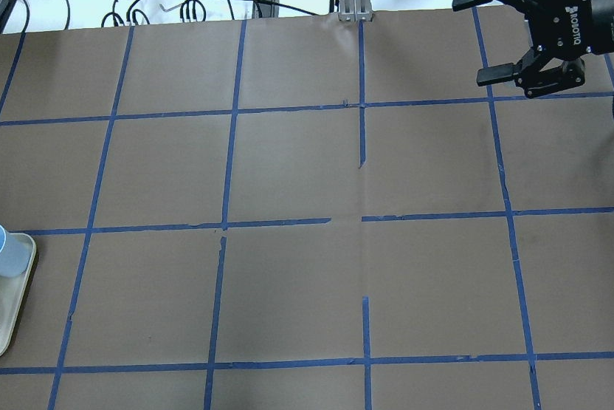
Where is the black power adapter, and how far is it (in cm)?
(266, 3), 118.1 cm
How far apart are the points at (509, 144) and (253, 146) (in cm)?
46.8
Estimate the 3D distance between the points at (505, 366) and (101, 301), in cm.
65.2
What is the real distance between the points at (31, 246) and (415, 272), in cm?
65.9
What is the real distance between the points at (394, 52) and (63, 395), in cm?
84.1
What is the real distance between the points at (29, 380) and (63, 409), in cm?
8.0
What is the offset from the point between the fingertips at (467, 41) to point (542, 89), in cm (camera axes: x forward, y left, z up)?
0.9, -7.9, -4.5
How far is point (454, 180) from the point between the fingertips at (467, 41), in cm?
40.0
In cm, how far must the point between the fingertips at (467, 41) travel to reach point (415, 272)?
40.8
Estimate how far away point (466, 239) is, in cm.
86.2
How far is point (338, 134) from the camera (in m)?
0.956
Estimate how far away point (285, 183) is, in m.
0.920
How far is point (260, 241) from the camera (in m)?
0.875
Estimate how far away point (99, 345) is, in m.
0.816
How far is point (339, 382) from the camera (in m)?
0.774
